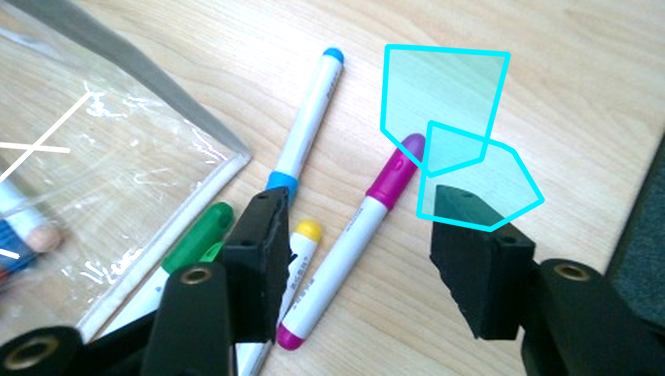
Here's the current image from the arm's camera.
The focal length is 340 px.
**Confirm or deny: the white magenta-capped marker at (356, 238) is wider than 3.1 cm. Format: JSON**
{"answer": false}

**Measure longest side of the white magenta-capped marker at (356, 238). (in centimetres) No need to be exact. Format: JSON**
{"answer_cm": 14}

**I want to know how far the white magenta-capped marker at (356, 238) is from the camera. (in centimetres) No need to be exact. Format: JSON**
{"answer_cm": 18}

